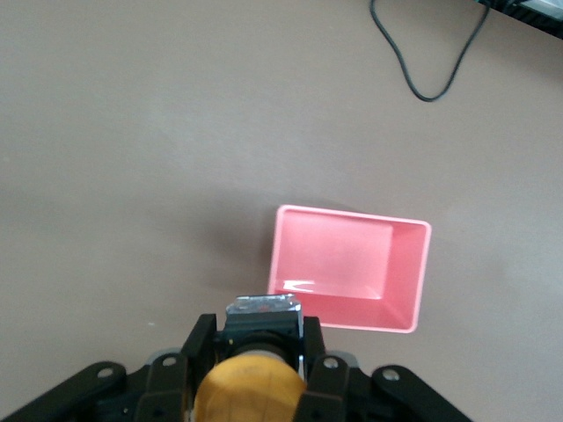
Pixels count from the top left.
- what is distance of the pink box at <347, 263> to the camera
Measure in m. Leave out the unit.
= 0.385
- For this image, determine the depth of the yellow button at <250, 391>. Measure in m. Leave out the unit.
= 0.108
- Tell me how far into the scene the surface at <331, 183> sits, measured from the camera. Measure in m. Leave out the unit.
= 0.377
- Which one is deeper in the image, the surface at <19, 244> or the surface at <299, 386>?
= surface at <19, 244>
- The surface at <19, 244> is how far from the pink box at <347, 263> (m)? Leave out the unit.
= 0.354
